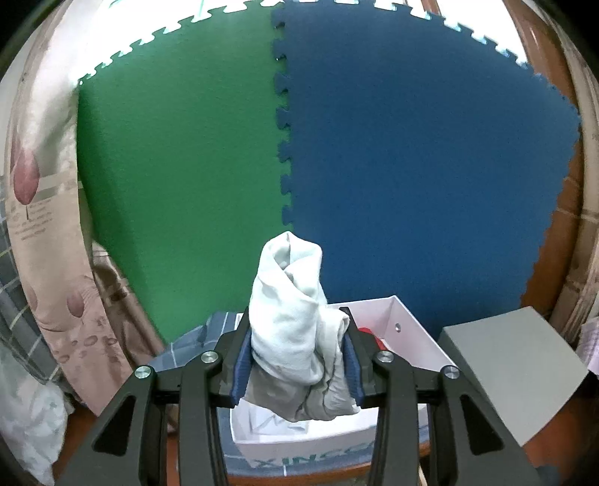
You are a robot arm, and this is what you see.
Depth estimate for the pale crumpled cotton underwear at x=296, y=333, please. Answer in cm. I'd estimate 8.9 centimeters.
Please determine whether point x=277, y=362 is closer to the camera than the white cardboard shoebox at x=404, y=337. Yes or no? yes
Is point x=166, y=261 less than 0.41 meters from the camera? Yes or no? no
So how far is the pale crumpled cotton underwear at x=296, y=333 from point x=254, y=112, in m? I'd say 0.479 meters.
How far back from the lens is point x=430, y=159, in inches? The camera is 17.7 inches from point x=430, y=159.
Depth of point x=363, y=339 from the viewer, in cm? I'd say 8.8 centimeters.
